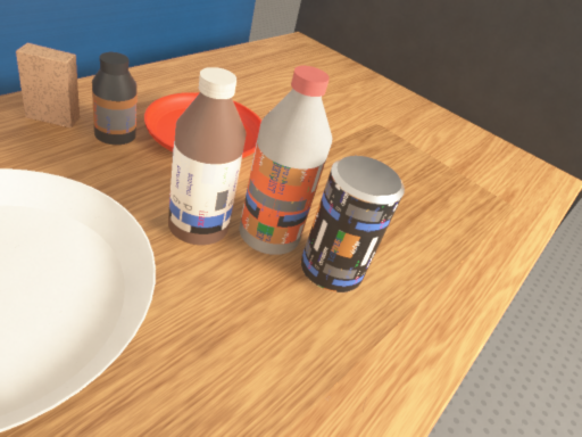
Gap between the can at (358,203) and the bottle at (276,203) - 1.1 cm
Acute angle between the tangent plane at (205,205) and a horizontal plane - 90 deg
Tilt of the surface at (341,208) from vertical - 0 deg
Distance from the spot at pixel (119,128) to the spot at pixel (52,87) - 8.4 cm
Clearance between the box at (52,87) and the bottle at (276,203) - 24.3 cm
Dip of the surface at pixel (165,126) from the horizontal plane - 0 deg
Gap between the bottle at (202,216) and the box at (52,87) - 18.4 cm
